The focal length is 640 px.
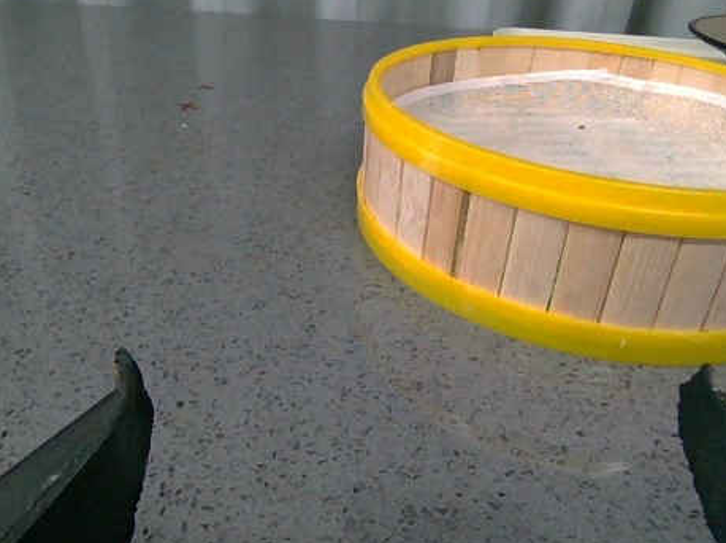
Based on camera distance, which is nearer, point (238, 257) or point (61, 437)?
point (61, 437)

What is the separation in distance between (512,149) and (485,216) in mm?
118

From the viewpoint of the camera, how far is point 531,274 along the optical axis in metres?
0.22

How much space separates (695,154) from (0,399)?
339 millimetres

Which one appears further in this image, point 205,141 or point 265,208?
point 205,141

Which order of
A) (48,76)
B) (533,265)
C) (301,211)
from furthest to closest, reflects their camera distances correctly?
(48,76)
(301,211)
(533,265)

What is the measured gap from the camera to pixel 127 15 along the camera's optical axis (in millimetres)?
730

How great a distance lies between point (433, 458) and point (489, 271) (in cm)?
7.5

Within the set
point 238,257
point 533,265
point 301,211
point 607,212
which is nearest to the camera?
point 607,212

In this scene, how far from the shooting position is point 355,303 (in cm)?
25.3

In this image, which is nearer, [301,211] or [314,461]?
[314,461]

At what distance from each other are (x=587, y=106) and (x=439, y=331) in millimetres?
215

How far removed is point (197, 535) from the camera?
161mm

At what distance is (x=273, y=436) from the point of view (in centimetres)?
19.0

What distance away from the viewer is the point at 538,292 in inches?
8.88

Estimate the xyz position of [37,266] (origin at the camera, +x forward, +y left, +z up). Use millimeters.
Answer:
(263, 137, 2)

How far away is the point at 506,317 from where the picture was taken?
0.23m

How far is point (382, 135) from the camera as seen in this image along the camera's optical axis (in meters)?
0.25

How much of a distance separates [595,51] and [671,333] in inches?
8.69

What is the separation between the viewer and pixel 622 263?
210 millimetres

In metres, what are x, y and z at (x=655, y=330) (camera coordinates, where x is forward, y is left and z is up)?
(0.222, -0.102, -0.020)

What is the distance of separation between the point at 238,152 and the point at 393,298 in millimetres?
172

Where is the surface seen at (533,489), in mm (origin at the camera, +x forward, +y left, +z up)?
(179, -48, -62)
